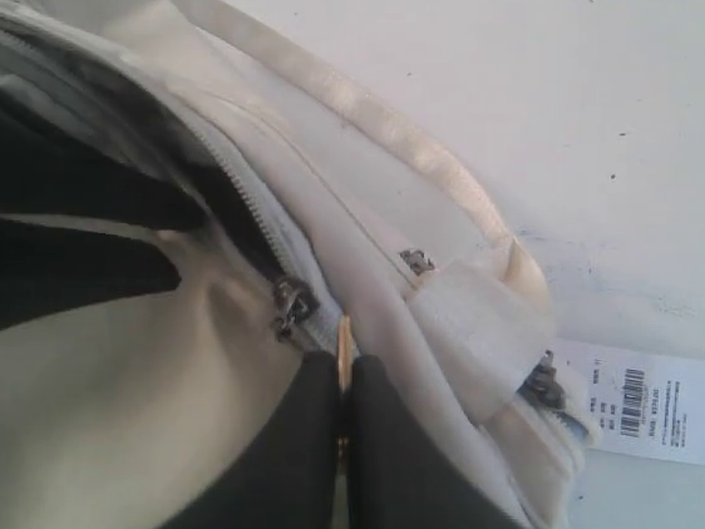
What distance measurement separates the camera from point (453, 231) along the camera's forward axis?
316 millimetres

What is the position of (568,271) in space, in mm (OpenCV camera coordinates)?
(106, 3, 307)

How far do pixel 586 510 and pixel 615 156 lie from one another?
17.0 cm

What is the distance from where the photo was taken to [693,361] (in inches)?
11.66

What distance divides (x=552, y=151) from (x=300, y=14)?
0.156 m

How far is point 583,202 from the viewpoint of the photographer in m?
0.310

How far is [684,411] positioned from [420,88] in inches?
7.96

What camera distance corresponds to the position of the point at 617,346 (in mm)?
301

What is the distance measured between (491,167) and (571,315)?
83 millimetres

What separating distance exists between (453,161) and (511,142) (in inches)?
1.22

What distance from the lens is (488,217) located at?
31.3 cm

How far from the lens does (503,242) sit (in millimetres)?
309

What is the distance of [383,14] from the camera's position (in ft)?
1.094

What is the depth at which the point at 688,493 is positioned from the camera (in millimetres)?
290

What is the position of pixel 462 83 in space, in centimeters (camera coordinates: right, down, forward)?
(5.8, -9.6, 32.4)

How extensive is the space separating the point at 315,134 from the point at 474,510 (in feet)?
0.913

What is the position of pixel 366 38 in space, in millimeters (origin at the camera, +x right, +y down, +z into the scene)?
(8, -124, 333)

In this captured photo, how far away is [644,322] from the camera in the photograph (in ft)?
0.987
